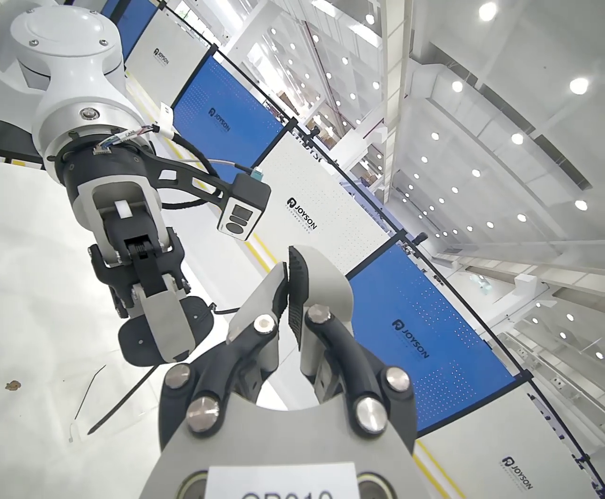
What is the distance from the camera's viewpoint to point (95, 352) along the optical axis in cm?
31.2

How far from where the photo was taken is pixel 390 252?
1.407 m

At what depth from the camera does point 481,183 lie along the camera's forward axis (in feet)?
10.971

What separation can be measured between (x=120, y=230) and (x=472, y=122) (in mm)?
3775

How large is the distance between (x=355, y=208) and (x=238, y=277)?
0.842 meters

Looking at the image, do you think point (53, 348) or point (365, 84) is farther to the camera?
point (365, 84)

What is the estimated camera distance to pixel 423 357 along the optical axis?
4.857 ft

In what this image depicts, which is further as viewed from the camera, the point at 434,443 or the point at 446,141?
the point at 446,141

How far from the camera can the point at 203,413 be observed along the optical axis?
5.5 cm

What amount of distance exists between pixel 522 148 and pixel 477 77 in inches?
40.42

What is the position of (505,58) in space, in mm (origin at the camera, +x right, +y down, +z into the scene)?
(1899, -1613, 1909)

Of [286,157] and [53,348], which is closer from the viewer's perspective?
[53,348]

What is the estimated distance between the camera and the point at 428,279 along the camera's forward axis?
4.577 feet

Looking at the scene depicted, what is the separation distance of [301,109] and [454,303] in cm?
353.6

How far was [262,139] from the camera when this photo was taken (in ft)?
4.632

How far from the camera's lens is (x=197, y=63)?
4.543ft

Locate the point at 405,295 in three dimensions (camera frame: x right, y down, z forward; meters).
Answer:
(0.684, 0.378, 1.433)

